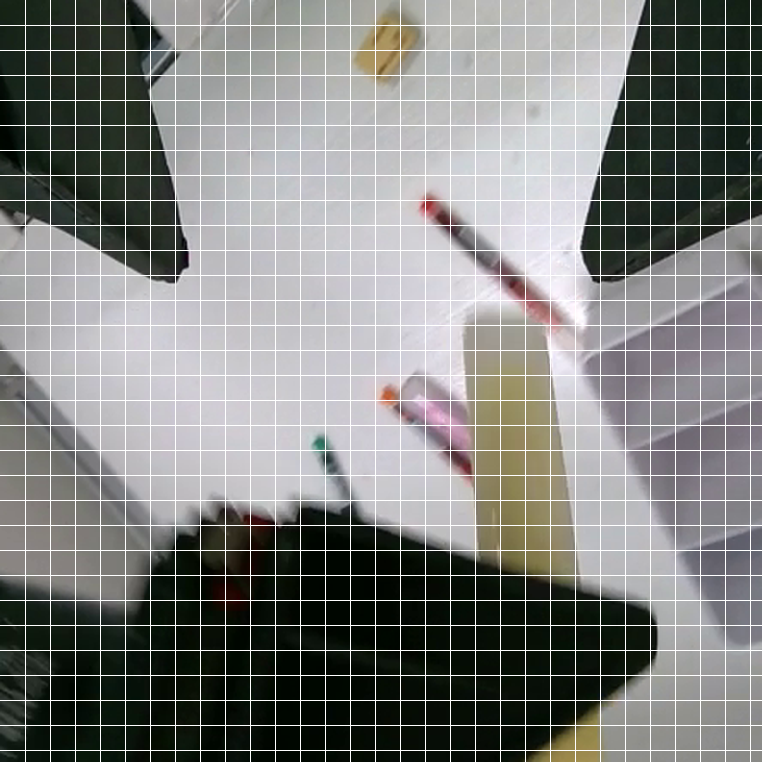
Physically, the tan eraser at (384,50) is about 3 cm in length.
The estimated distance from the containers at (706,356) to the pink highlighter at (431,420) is 18 cm.
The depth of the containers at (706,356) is 37 cm.
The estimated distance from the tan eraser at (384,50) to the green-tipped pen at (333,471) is 31 cm.
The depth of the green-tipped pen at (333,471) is 52 cm.
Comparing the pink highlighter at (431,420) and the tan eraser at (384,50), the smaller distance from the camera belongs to the tan eraser.
